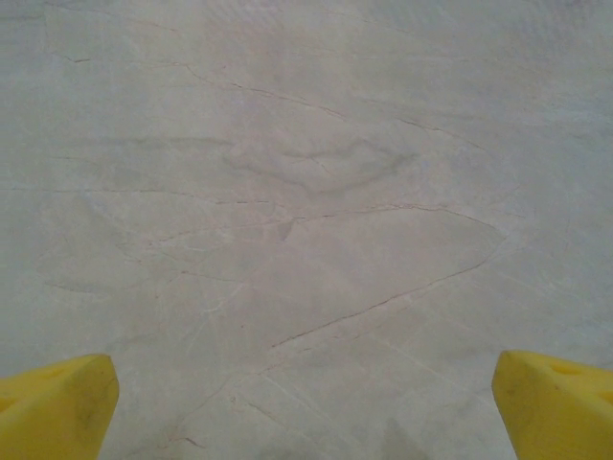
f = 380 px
Question: How far back from the lens is the spot at pixel (196, 366)? Reply in plain English.
Answer: Estimated at 13.4 cm.

Question: Which is the far one, the spot at pixel (609, 268) or the spot at pixel (153, 395)? Reply in plain English.
Answer: I think the spot at pixel (609, 268).

Question: What's the camera's distance to the spot at pixel (479, 195)? Reply in plain English.
Answer: The depth is 18.8 cm.

Question: Judging from the image, how far is the spot at pixel (561, 83) from the spot at pixel (609, 268)? Reply in plain English.
Answer: Close to 14.6 cm.

